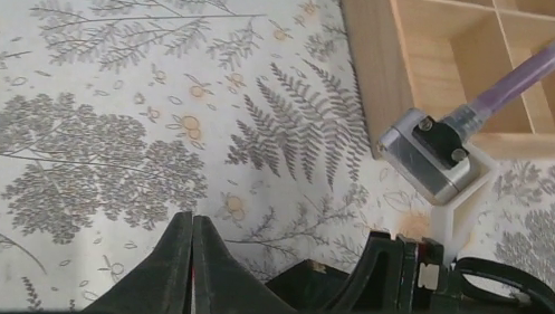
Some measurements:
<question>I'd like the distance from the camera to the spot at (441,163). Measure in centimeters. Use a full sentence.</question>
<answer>The z-distance from the camera to the spot at (441,163) is 21.3 centimeters.</answer>
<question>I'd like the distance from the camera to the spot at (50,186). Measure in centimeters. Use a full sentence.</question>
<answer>The z-distance from the camera to the spot at (50,186) is 25.6 centimeters.</answer>
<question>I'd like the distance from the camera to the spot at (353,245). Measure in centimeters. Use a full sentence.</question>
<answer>The z-distance from the camera to the spot at (353,245) is 34.7 centimeters.</answer>
